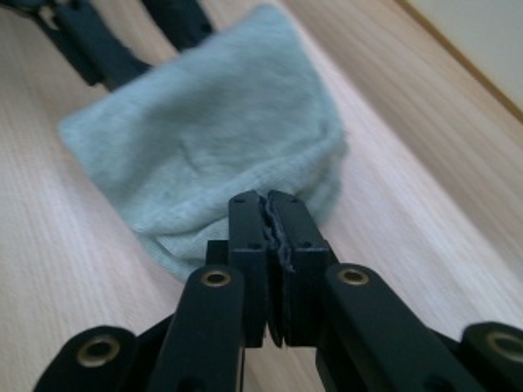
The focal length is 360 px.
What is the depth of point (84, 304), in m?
0.121
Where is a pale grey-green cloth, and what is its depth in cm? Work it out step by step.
Location: (221, 126)
Edges: (119, 211), (326, 92)
Size in pixels = √((326 - 119)² + (211 - 92)²) = 239 px
Real size ≈ 6.4 cm
Depth = focal length · real size / size in pixels = 360 · 6.4 / 239 = 9.6 cm
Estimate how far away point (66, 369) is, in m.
0.051
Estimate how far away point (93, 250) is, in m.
0.127
